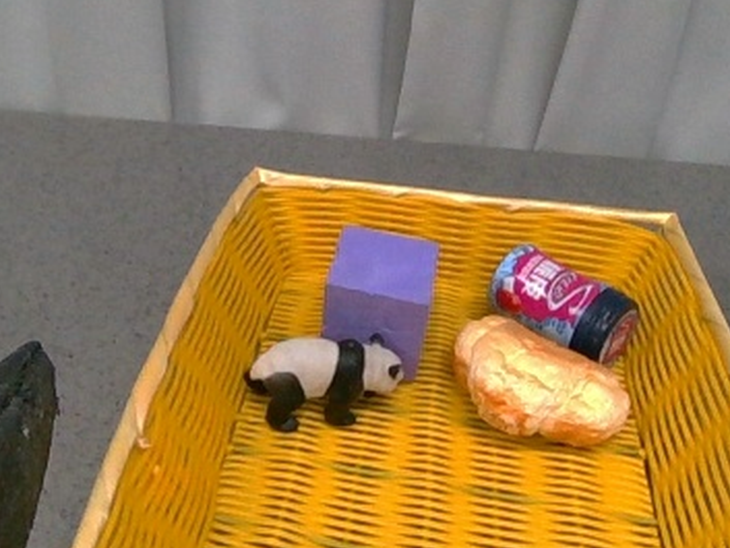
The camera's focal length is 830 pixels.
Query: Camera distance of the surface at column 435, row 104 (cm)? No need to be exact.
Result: Around 72 centimeters.
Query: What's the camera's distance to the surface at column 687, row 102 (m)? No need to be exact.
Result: Around 0.72 meters.
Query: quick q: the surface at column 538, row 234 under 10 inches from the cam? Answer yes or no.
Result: No.
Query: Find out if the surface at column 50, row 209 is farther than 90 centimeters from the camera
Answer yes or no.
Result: No.
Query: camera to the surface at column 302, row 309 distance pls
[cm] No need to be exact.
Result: The depth is 54 centimeters.
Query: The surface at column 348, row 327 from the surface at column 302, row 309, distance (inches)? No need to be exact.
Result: They're about 3 inches apart.
